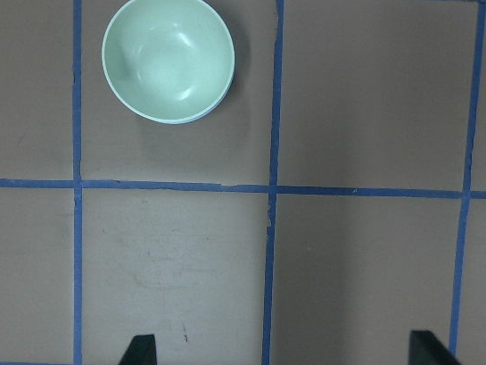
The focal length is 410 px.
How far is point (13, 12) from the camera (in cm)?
49.3
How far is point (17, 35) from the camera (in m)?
0.496
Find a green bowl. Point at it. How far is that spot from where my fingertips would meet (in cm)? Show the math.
Where the fingertips would meet: pixel (279, 341), depth ≈ 16.0 cm
Green bowl: pixel (168, 55), depth ≈ 48.9 cm
Ahead = object depth - fingertip depth = 48.9 - 16.0 = 32.9 cm
Right of the fingertips ≈ -10.5 cm
Down from the fingertips ≈ -22.0 cm
Distance = sqrt(ahead^2 + right^2 + down^2) = sqrt(32.9^2 + (-10.5)^2 + (-22.0)^2) = 40.9 cm
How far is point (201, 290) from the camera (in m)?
0.525
